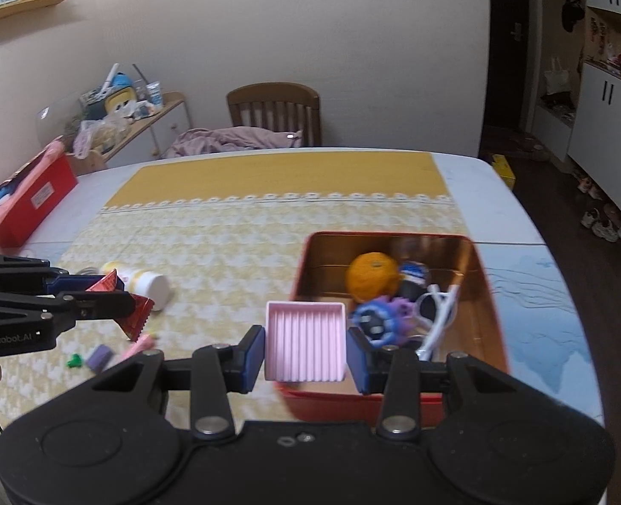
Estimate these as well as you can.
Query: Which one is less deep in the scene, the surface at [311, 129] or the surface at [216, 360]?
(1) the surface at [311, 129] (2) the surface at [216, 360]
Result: 2
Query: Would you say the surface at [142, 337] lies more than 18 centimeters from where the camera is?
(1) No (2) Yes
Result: 2
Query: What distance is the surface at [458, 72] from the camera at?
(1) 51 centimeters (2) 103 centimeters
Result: 2
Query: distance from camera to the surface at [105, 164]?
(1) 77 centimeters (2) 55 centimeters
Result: 1
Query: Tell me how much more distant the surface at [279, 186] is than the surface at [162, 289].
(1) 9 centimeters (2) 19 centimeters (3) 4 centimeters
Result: 2
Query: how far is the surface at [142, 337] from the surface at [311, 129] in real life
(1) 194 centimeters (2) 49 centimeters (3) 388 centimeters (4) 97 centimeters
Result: 4
